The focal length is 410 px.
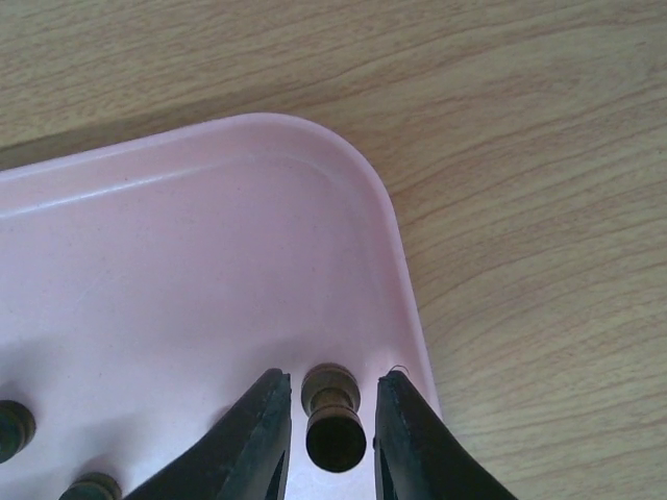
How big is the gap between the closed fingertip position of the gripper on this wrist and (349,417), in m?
0.007

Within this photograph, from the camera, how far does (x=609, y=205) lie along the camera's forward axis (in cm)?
12.4

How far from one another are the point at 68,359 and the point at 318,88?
4.14 inches

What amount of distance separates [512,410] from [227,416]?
0.316 feet

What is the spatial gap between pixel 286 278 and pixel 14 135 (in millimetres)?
86

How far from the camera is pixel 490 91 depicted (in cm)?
12.0

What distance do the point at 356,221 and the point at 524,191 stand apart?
52mm

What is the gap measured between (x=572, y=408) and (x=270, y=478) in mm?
100

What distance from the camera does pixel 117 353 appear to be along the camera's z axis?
11.5cm

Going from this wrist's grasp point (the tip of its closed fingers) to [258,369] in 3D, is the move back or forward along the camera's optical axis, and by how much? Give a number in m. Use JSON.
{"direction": "forward", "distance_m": 0.022}

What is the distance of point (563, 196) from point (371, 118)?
0.06 meters

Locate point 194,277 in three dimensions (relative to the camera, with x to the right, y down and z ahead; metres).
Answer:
(-0.040, 0.008, 0.115)

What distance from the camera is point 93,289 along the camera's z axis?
0.374 ft

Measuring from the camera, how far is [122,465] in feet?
0.38

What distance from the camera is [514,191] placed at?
12.2 cm

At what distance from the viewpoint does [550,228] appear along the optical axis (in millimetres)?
123

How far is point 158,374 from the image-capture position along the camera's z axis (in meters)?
0.12

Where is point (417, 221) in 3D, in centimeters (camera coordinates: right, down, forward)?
(2.5, -0.8, 12.1)

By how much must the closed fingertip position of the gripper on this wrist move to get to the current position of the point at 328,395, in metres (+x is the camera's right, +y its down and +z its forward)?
(-0.002, 0.004, 0.009)

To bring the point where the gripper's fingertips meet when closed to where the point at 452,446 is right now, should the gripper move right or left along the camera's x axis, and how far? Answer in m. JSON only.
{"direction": "right", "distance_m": 0.016}

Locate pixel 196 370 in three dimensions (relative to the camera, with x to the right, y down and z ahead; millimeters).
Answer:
(-39, 35, 117)

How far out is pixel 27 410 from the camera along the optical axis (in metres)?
0.11
